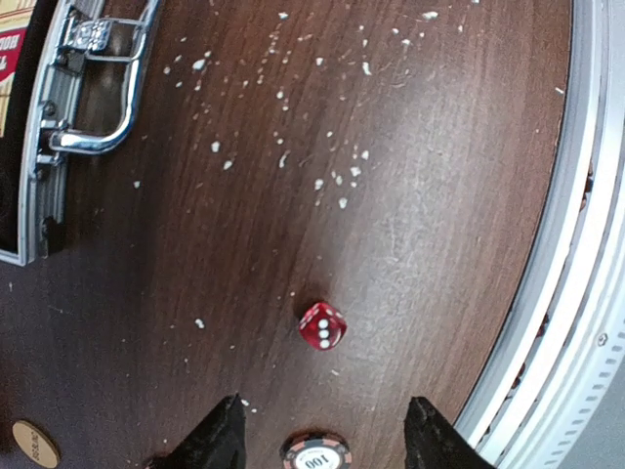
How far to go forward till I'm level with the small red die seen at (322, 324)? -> approximately 1.9 inches
